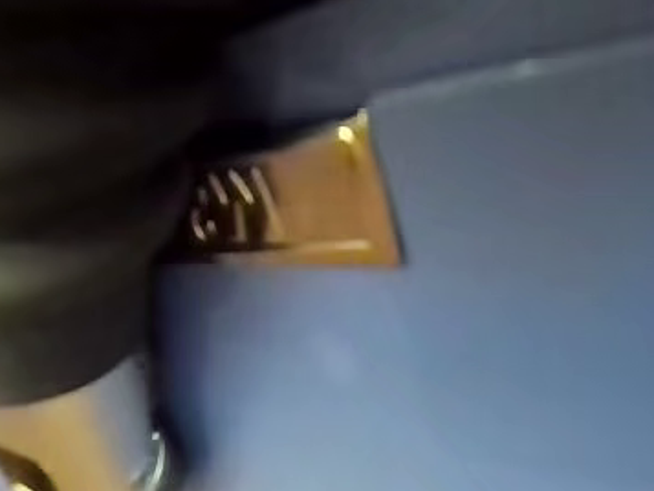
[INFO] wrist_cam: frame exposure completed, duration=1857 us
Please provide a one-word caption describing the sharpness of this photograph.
Blurry

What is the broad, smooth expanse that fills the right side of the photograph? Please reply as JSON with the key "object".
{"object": "flat bluish-grey surface"}

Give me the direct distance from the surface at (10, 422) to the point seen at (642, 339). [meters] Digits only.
0.088

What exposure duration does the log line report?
1857 us

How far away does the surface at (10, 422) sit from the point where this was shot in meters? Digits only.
0.083

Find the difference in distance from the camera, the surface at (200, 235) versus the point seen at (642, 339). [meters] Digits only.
0.024

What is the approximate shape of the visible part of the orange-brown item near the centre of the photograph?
Roughly four-sided, with straight edges

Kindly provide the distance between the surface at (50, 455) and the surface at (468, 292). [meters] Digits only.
0.074

